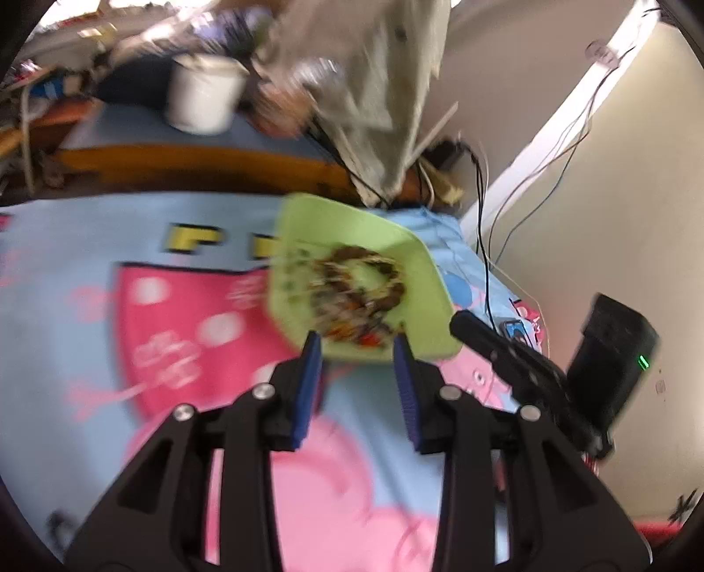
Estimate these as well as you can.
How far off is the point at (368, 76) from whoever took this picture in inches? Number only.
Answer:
11.6
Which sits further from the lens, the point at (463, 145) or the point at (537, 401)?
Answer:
point at (463, 145)
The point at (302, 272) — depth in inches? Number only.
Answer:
10.2
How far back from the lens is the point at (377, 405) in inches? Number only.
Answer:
8.3
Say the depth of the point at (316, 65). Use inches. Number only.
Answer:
11.8
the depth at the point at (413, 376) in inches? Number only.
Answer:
3.5
